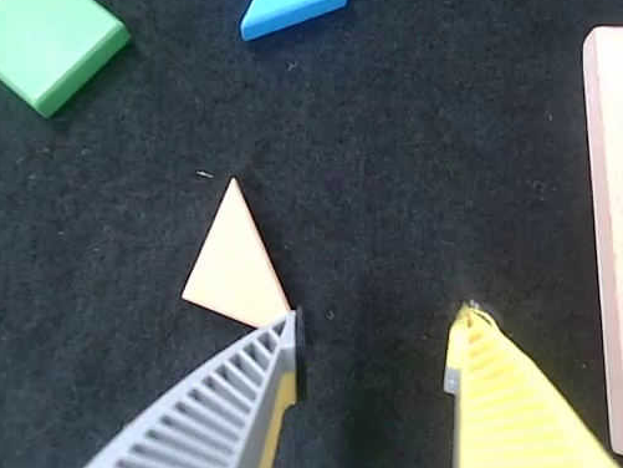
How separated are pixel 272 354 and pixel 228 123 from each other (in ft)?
0.25

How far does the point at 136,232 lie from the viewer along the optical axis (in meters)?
0.16

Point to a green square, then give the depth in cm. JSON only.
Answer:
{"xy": [40, 35], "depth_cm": 16.4}

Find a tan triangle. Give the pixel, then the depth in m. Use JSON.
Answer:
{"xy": [235, 264], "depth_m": 0.148}

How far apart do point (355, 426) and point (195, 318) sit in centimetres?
5.1

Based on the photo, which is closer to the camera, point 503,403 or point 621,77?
point 503,403

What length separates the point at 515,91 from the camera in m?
0.17

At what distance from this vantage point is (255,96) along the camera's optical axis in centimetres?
16.8

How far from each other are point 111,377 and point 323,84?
101 mm

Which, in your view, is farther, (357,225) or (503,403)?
(357,225)

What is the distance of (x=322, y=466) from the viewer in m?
0.14

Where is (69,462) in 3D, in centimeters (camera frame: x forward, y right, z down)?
(14.5, -6.1, 5.8)

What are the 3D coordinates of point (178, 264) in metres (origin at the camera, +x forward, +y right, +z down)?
(0.156, -0.036, 0.008)

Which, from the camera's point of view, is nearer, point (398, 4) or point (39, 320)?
point (39, 320)

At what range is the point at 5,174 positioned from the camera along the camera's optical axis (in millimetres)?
164

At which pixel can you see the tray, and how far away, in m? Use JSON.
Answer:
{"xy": [606, 264], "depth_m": 0.150}

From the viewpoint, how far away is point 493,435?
0.10m

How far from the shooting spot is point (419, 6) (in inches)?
6.84

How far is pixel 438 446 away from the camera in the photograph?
143mm

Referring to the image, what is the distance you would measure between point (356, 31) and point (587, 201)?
0.275ft
